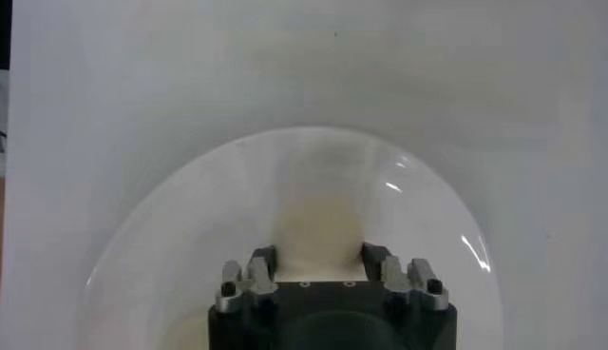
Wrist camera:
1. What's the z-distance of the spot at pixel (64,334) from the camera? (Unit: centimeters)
Roughly 21.3 centimeters.
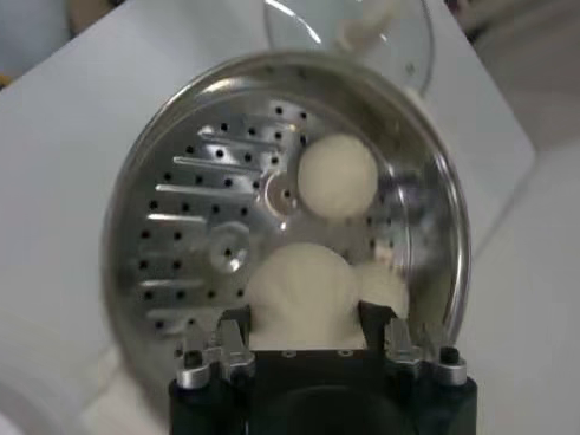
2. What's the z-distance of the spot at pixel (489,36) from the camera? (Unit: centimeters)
Roughly 123.4 centimeters.
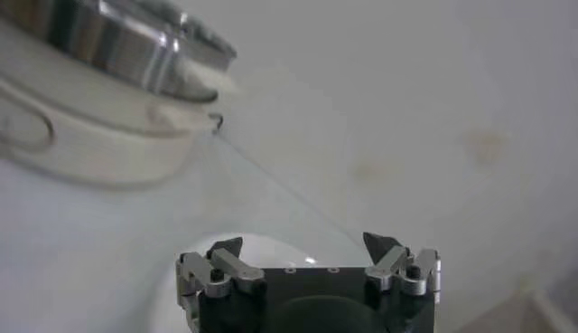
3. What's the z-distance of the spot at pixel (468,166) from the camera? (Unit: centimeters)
Roughly 57.0 centimeters.
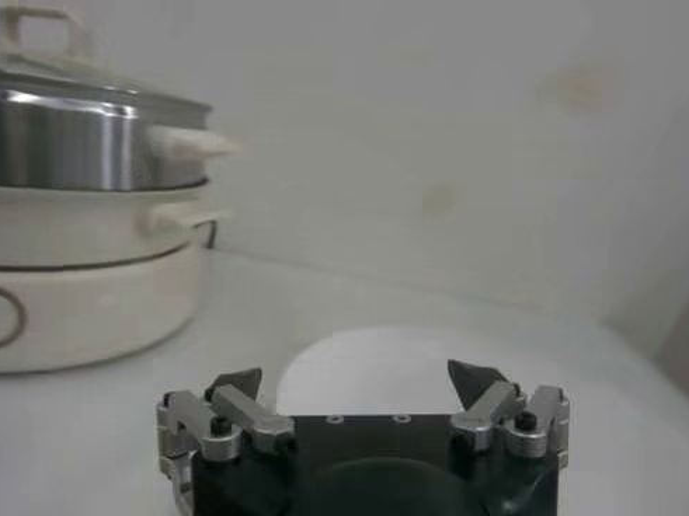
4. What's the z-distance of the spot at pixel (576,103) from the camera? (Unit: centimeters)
Roughly 65.6 centimeters.
